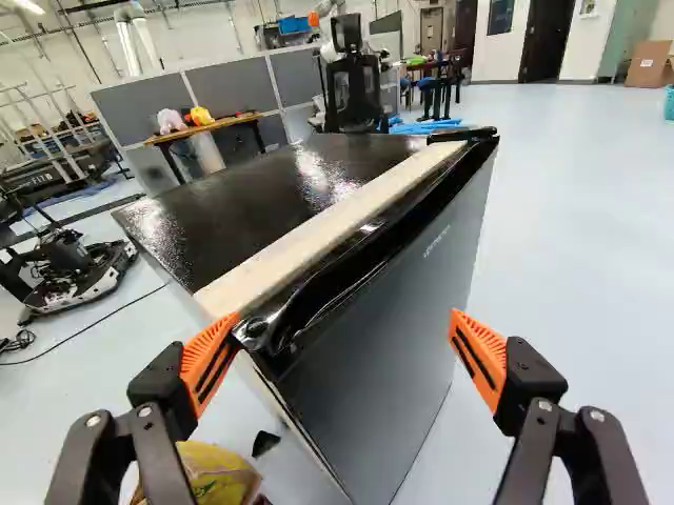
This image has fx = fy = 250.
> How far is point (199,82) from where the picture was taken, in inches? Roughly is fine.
About 94 inches
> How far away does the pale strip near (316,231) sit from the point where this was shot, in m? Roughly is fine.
About 0.23 meters
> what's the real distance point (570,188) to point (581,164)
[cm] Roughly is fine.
About 56 centimeters
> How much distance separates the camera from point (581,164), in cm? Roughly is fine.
About 209 centimeters
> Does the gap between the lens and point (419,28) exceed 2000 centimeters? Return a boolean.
False
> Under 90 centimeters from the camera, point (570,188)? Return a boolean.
False
